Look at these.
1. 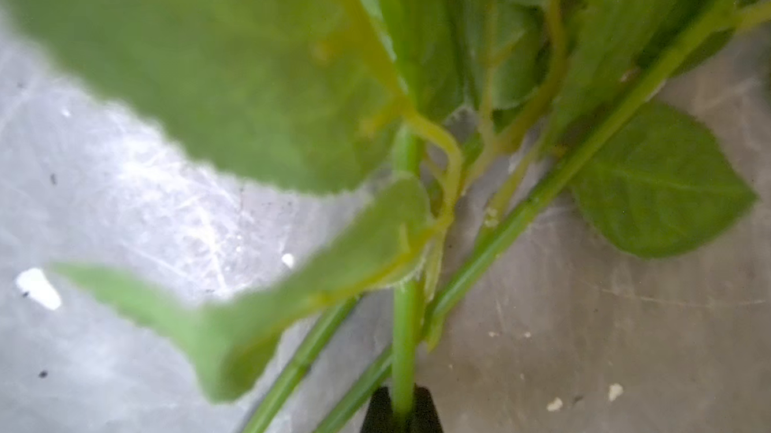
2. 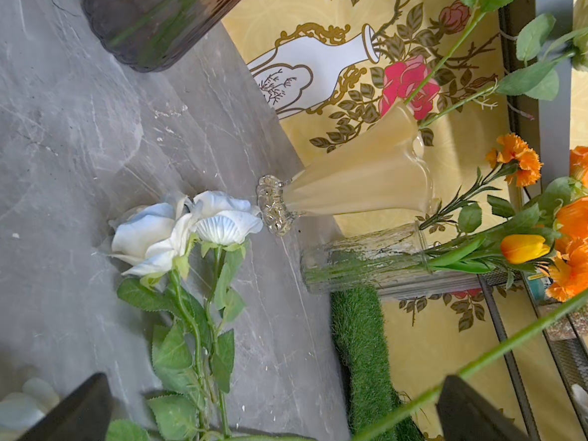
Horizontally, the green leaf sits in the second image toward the left.
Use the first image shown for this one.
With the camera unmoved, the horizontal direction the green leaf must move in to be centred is left.
